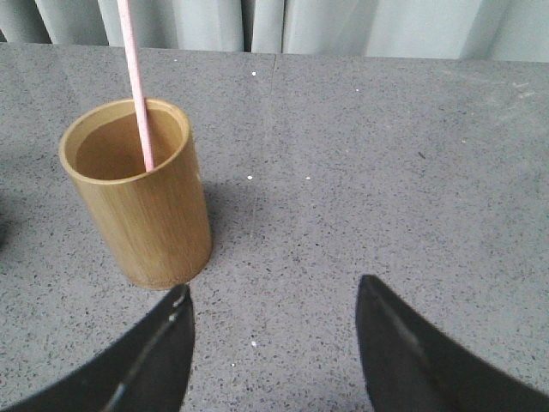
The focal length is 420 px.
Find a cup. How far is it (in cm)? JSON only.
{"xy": [149, 215], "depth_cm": 26.5}
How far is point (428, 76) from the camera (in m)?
0.54
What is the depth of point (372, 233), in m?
0.38
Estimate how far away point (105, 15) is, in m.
0.56
